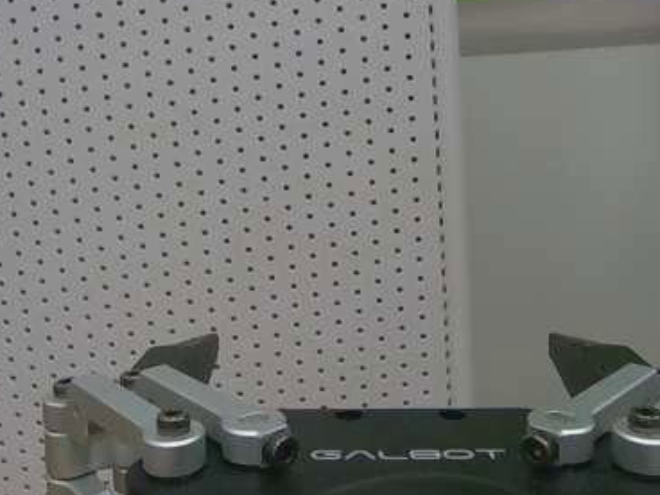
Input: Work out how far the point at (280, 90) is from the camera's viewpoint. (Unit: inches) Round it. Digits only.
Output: 22
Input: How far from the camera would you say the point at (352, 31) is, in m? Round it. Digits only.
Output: 0.54
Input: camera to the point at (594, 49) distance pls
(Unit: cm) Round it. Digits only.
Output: 103
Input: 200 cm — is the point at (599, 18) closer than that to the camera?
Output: yes
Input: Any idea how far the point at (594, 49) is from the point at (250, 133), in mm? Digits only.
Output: 689
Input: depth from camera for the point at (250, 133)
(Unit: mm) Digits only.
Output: 558
